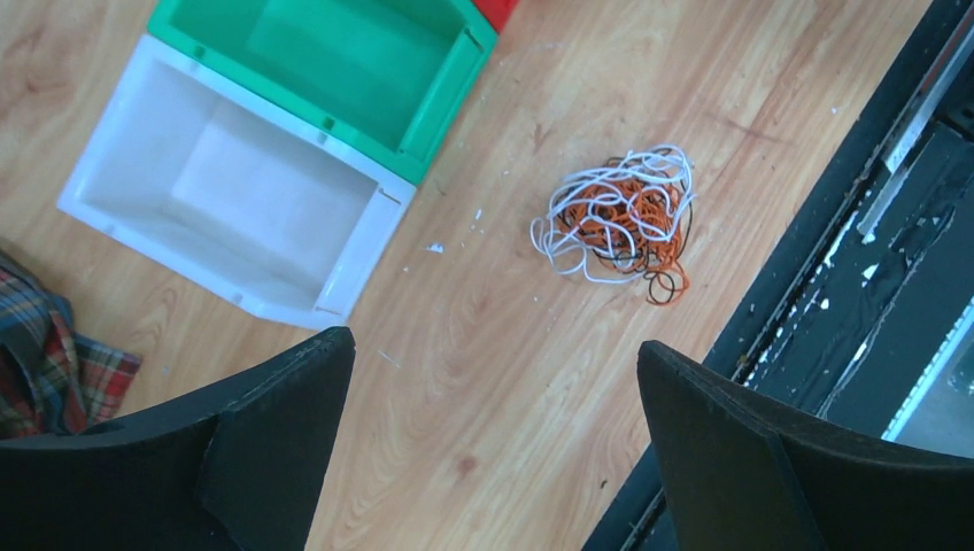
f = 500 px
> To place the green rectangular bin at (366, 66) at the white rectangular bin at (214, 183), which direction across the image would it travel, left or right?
Left.
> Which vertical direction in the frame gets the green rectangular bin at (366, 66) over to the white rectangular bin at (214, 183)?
Down.
